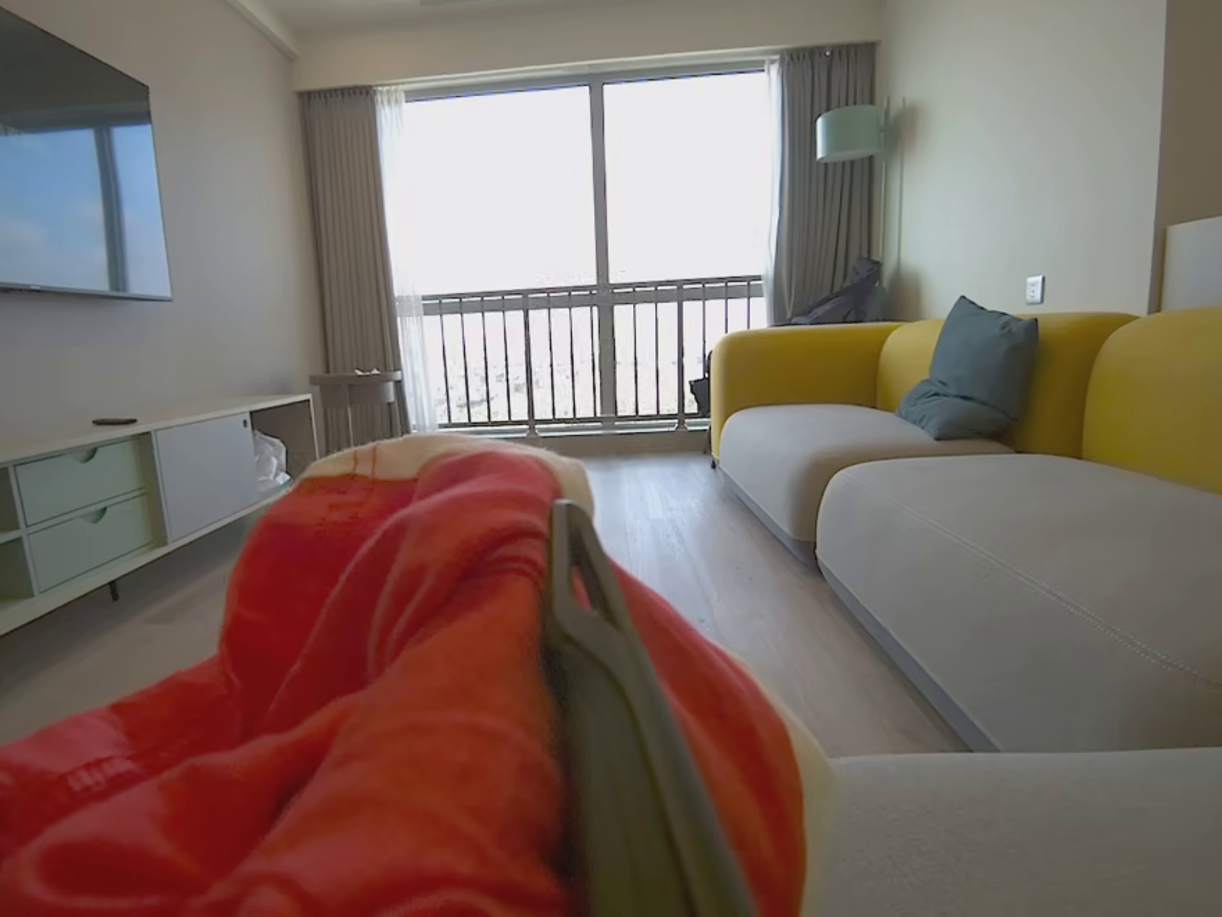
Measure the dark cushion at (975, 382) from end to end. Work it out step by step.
Actual span ~ 33.8 cm
Edges: (944, 439), (1012, 316)
Span in pixels = sqrt((1012 - 944)**2 + (439 - 316)**2) = 141 px
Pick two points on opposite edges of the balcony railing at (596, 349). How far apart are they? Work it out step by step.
Actual span ~ 77.9 cm
Edges: (593, 287), (600, 426)
Span in pixels = sqrt((600 - 593)**2 + (426 - 287)**2) = 139 px
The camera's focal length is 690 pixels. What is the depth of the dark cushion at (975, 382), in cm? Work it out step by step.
Distance = focal length * actual span / span in pixels = 690 * 33.8 / 141 = 165.4 cm
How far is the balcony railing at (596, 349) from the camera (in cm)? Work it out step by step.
Distance = focal length * actual span / span in pixels = 690 * 77.9 / 139 = 386.7 cm
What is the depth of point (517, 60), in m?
3.588
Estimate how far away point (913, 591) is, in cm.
115.4
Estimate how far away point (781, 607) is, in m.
1.627
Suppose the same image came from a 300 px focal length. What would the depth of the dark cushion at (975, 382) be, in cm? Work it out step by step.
Distance = focal length * actual span / span in pixels = 300 * 33.8 / 141 = 71.9 cm
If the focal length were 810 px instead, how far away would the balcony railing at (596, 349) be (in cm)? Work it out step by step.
Distance = focal length * actual span / span in pixels = 810 * 77.9 / 139 = 453.9 cm
